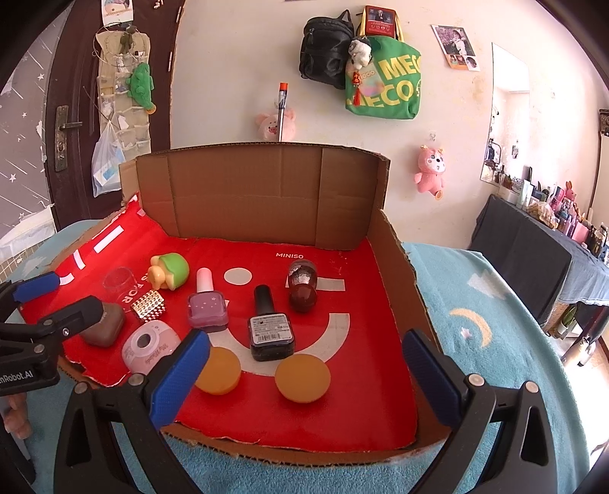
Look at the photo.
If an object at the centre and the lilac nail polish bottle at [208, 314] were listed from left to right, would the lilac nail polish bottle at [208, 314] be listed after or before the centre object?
before
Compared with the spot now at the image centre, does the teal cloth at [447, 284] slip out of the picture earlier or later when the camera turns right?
later
